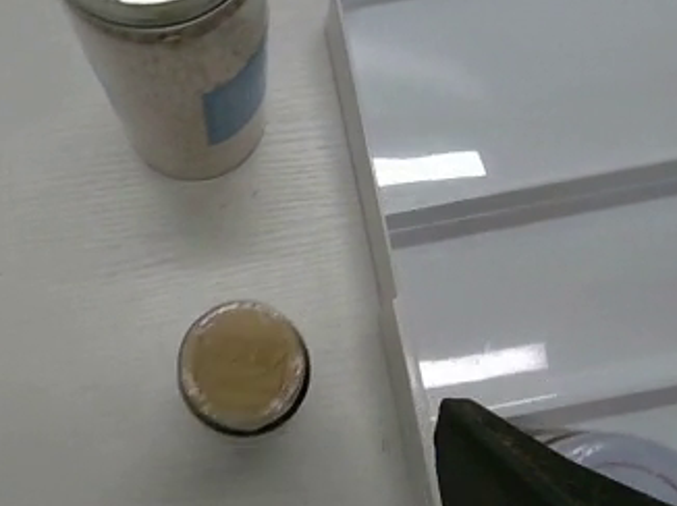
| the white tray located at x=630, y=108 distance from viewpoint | 33 centimeters |
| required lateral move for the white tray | right |
